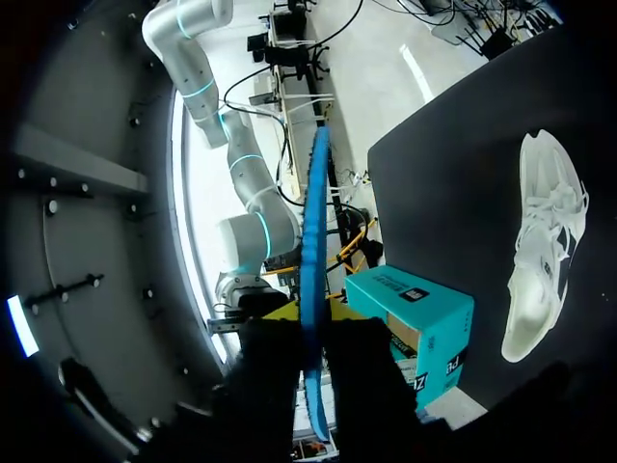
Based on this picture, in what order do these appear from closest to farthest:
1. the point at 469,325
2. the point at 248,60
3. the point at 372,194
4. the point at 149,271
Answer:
1. the point at 469,325
2. the point at 372,194
3. the point at 149,271
4. the point at 248,60

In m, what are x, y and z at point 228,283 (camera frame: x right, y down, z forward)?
(-0.129, 0.085, 0.281)

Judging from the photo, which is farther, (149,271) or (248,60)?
(248,60)

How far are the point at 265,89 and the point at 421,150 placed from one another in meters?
3.456

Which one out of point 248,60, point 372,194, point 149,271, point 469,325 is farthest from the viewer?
point 248,60

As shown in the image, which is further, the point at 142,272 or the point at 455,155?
the point at 142,272

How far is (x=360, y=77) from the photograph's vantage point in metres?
1.707

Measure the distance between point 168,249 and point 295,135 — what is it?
274.7 cm

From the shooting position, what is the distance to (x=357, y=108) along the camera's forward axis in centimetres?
199.3

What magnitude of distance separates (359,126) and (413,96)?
38.76 inches

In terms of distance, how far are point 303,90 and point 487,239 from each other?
3613 mm

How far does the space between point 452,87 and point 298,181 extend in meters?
2.441

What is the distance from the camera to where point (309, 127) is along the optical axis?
10.359 ft

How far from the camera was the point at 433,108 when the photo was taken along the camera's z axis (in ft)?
1.030

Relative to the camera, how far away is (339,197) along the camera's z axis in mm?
3271

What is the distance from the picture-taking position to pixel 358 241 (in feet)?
8.316

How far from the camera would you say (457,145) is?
0.288 meters

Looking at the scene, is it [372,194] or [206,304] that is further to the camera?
[206,304]

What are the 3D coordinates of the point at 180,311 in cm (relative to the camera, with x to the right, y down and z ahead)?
(-214.2, 136.7, 257.5)

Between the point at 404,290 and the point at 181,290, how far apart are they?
3.258 m

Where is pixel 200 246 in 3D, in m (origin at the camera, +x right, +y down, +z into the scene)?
(-1.812, 0.316, 2.896)

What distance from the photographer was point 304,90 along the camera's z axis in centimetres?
294.1

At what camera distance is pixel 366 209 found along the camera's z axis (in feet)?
7.987
